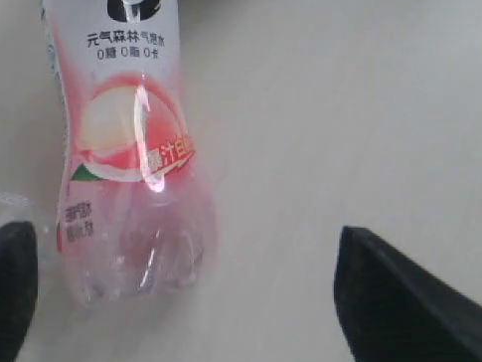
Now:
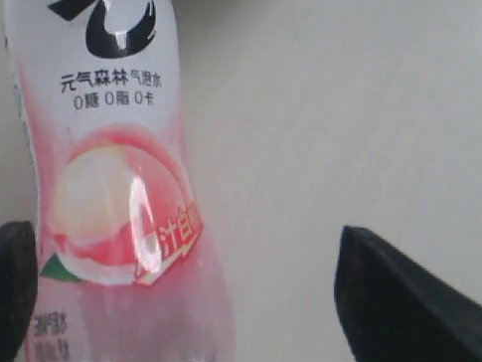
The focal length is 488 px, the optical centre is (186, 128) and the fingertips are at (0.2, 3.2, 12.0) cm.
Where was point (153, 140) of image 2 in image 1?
[158, 85]
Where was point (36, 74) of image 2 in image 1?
[67, 33]
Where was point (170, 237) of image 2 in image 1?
[169, 153]
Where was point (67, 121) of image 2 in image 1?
[91, 68]
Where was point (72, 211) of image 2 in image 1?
[95, 133]
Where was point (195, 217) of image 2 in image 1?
[188, 143]
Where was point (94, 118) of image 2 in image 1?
[113, 66]
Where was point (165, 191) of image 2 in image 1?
[166, 122]
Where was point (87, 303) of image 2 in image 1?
[107, 194]
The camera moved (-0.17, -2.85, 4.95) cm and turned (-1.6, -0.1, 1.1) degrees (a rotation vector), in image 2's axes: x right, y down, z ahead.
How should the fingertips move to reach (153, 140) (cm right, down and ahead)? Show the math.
In image 1: (158, 85)
Lens distortion: small
With the camera's turn undone = (158, 85) rotated by (1.6, 0.1, -1.1) degrees = (158, 72)
Disparity in y = 72 - 140 = -68 px
Pixels from centre = 72 - 128 = -56 px
Depth = (focal length * move down - pixels from centre * move ahead) / disparity = (488 * (-2.85) - (-56) * 4.95) / (-68) = (-1390.8 - (-277.2)) / (-68) = -1113.6 / (-68) = 16.4 cm
Right of the camera = (x - centre x) * depth / focal length = (153 - 186) * 16.4 / 488 = -1.1 cm
Down from the camera = (y - centre y) * depth / focal length = (140 - 128) * 16.4 / 488 = 0.4 cm
From the fingertips = (right, down, depth) - fingertips = (-1.1, 0.4, 16.4) - (0.2, 3.2, 12.0) = (-1.3, -2.8, 4.4) cm
Between the fingers? no
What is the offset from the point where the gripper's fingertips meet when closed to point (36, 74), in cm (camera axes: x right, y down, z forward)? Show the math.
In image 1: (67, 33)
Lens distortion: small
With the camera's turn undone = (67, 33) rotated by (1.6, 0.1, -1.1) degrees = (65, 21)
Disparity in y = 21 - 74 = -53 px
Pixels from centre = 21 - 128 = -107 px
Depth = (focal length * move down - pixels from centre * move ahead) / disparity = (488 * (-2.85) - (-107) * 4.95) / (-53) = (-1390.8 - (-529.65)) / (-53) = -861.15 / (-53) = 16.2 cm
Right of the camera = (x - centre x) * depth / focal length = (36 - 186) * 16.2 / 488 = -5.0 cm
Down from the camera = (y - centre y) * depth / focal length = (74 - 128) * 16.2 / 488 = -1.8 cm
From the fingertips = (right, down, depth) - fingertips = (-5.0, -1.8, 16.2) - (0.2, 3.2, 12.0) = (-5.2, -5.0, 4.2) cm
Between the fingers? no
